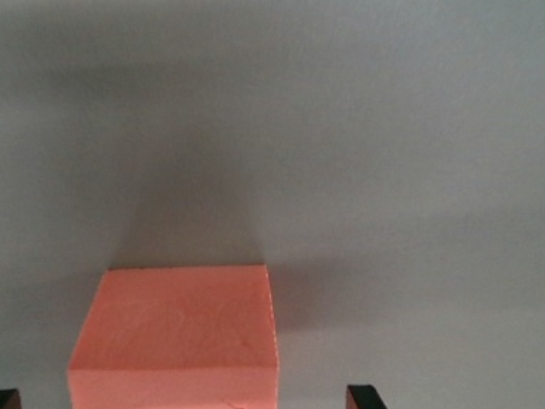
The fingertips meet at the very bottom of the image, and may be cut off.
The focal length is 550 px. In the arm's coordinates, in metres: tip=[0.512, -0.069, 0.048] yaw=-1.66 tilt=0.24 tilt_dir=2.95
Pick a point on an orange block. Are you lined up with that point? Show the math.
Orange block: pixel (175, 358)
Going straight down, the gripper lands at: (184, 394)
Gap right in the picture ~ -0.003 m
Gap up in the picture ~ 0.009 m
Picture right, in the arm's axes = (cos(yaw), sin(yaw)) = (cos(-1.66), sin(-1.66)) = (-0.089, -0.996)
Picture up, in the arm's axes = (-sin(yaw), cos(yaw)) = (0.996, -0.089)
Move = gap right * picture right + gap up * picture up = -0.003 * (-0.089, -0.996) + 0.009 * (0.996, -0.089) = (0.009, 0.002) m
New position = tip + move = (0.512, -0.069) + (0.009, 0.002) = (0.521, -0.067) m
Distance to move = sqrt(0.009**2 + 0.002**2) = 0.009 m
Lined up (within 0.02 m)? 0.009 < 0.02, so yes
